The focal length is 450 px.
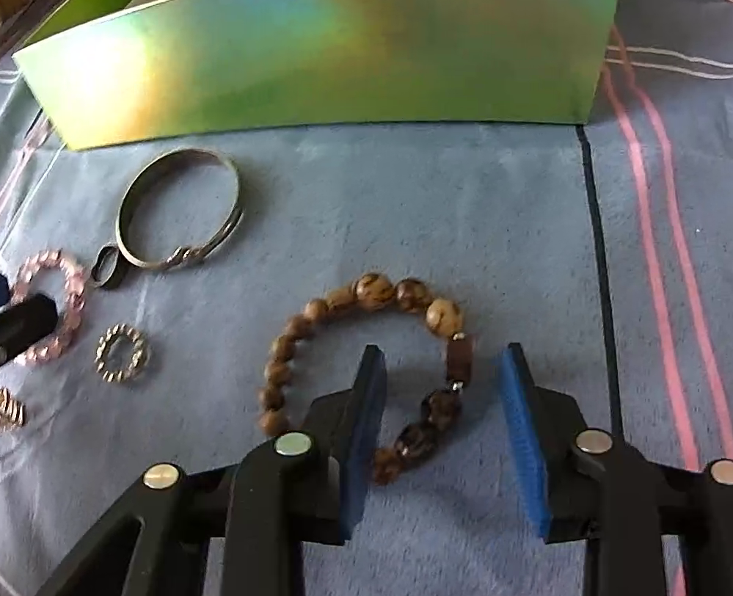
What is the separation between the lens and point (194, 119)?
18.9 centimetres

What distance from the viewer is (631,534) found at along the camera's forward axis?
0.159 feet

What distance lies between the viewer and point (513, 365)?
0.103 meters

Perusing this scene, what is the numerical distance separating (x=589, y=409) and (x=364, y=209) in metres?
0.103

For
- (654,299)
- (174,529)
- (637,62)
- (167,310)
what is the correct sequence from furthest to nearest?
(637,62)
(167,310)
(654,299)
(174,529)

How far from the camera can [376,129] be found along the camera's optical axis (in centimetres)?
18.2

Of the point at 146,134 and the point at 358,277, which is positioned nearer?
the point at 358,277

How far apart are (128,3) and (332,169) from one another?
0.704 feet

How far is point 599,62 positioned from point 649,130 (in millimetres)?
41

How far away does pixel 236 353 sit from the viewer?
0.145 metres

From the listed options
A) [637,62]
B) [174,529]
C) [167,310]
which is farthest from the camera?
[637,62]

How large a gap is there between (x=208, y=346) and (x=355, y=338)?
5.1 centimetres

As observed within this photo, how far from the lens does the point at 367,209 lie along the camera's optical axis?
163 millimetres

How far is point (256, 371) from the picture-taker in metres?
0.141

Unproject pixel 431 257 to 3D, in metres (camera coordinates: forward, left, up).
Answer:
(0.150, -0.022, 0.014)

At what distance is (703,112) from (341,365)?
194 millimetres

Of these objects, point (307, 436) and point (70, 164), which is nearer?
point (307, 436)

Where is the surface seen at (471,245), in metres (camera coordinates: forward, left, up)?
(0.149, -0.035, 0.018)

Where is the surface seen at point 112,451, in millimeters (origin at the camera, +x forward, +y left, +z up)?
(134, 91, -55)

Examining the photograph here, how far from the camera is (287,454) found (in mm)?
79

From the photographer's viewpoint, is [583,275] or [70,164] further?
[70,164]

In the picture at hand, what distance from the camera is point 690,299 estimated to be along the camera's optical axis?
0.410 feet

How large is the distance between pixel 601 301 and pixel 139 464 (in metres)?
0.162
